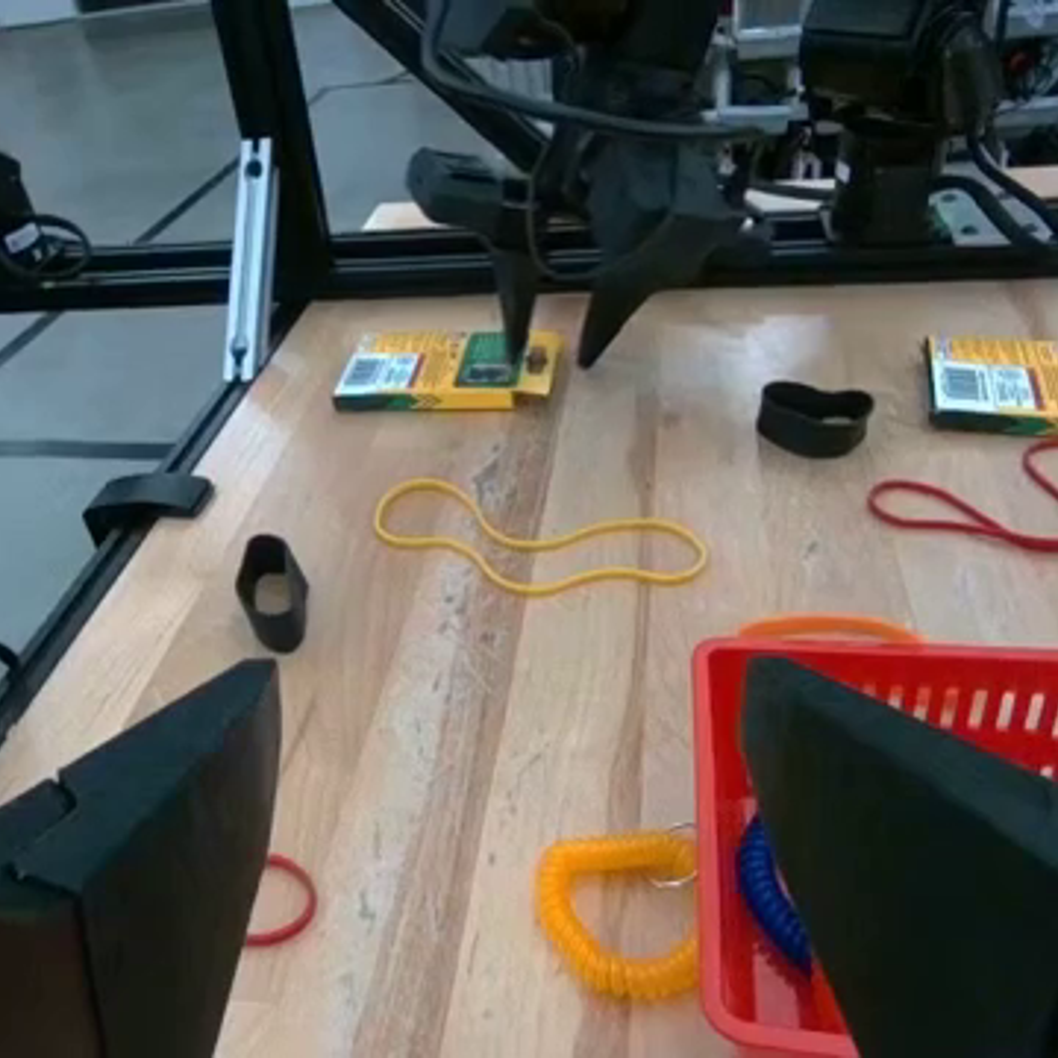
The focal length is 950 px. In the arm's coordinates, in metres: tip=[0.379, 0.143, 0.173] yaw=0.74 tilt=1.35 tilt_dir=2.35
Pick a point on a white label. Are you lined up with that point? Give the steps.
White label: pixel (374, 371)
Where the gripper would land if lowered vertically: below the picture
Error right in the picture ≈ -0.058 m
Error up in the picture ≈ 0.414 m
Picture right, in the arm's axes = (cos(yaw), sin(yaw)) = (cos(0.74), sin(0.74)) = (0.738, 0.674)
Picture up, in the arm's axes = (-sin(yaw), cos(yaw)) = (-0.674, 0.738)
Move = error right × picture right + error up × picture up = -0.058 × (0.738, 0.674) + 0.414 × (-0.674, 0.738) = (-0.322, 0.266) m
New position = tip + move = (0.379, 0.143) + (-0.322, 0.266) = (0.057, 0.409) m
Distance to move = √((-0.322)² + 0.266²) = 0.418 m
Lined up (within 0.02 m)? 0.418 ≥ 0.02, so no
